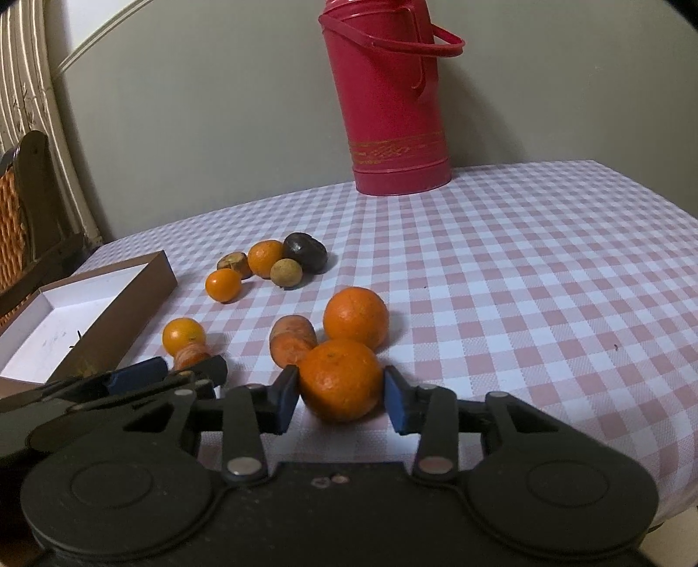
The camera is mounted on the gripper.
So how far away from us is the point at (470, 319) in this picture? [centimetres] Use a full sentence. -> The estimated depth of the point at (470, 319) from the camera is 19.5 cm.
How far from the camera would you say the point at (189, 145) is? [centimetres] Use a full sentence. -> The point at (189, 145) sits 56.3 cm from the camera.
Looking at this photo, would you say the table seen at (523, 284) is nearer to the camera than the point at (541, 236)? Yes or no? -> yes
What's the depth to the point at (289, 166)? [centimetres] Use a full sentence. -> The point at (289, 166) lies at roughly 57.1 cm from the camera.
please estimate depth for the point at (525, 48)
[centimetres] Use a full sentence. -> The range from the camera to the point at (525, 48) is 37.6 cm.
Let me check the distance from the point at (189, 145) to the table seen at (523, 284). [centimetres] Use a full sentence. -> The straight-line distance between the point at (189, 145) and the table seen at (523, 284) is 63.8 cm.
